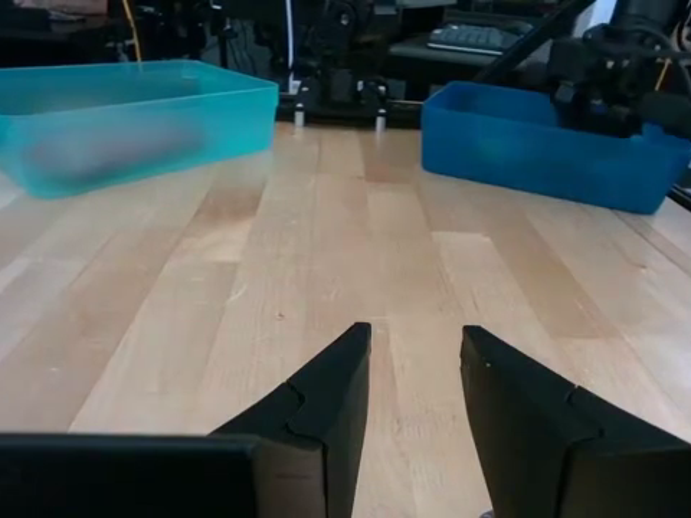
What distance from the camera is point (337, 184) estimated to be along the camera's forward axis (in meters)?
0.456

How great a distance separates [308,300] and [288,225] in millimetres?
104

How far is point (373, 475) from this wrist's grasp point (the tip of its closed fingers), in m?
0.103

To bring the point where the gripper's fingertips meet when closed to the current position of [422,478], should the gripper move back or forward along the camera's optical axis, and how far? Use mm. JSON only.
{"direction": "forward", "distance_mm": 78}

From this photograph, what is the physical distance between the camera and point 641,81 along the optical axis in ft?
1.380

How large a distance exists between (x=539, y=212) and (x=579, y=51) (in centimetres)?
15.0

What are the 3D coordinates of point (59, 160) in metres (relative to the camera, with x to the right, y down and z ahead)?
(-0.225, -0.078, 0.378)

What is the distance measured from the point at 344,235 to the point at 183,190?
0.157m

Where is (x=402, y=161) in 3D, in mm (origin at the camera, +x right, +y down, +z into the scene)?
(65, -109, 525)

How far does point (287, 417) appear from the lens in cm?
6.3

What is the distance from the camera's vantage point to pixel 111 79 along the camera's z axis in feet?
1.754

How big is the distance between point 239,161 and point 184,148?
0.059 m

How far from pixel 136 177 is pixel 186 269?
169 millimetres

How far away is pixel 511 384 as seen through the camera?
74 mm

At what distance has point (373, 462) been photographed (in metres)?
0.192

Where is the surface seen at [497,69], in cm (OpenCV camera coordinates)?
(20.8, -25.9, 62.6)

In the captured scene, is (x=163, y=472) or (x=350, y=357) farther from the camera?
(x=350, y=357)

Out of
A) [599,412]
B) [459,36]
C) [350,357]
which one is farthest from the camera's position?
[459,36]

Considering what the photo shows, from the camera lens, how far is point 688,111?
1.286 feet

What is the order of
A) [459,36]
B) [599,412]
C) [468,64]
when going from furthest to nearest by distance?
[459,36], [468,64], [599,412]

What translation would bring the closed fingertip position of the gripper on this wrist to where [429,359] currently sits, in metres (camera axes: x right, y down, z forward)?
(0.030, 0.034, 0.140)

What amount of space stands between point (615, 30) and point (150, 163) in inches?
17.78

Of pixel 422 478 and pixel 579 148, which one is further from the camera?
pixel 579 148

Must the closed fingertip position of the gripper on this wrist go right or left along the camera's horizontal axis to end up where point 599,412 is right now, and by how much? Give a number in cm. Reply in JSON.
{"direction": "right", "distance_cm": 2.0}

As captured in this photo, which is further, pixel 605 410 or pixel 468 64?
pixel 468 64

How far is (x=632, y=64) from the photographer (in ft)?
1.363

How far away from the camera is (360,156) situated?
1.756 ft
